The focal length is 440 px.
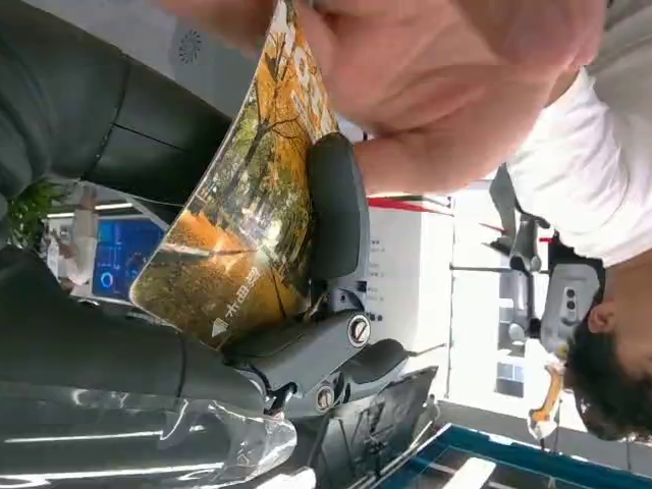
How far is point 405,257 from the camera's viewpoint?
5.255m

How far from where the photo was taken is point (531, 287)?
1895mm

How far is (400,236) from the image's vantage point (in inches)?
208.78

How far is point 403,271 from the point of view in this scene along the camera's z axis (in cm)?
524.8

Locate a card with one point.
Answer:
(232, 229)

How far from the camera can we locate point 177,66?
124.0 cm

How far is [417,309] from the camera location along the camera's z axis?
512.2 centimetres

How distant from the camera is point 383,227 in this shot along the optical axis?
17.756 feet

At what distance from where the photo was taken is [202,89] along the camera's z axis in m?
1.203
